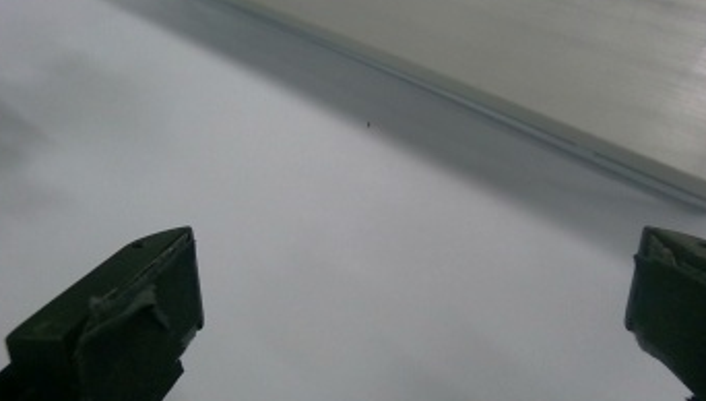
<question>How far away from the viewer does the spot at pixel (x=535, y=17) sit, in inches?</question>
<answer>10.3 inches</answer>
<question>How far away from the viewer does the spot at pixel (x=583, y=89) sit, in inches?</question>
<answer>8.6 inches</answer>
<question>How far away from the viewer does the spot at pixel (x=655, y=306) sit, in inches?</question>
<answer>3.1 inches</answer>
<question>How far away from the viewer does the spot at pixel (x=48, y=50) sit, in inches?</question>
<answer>13.1 inches</answer>
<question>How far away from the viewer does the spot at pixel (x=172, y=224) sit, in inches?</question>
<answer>8.6 inches</answer>
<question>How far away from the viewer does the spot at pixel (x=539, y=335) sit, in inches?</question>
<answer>6.4 inches</answer>
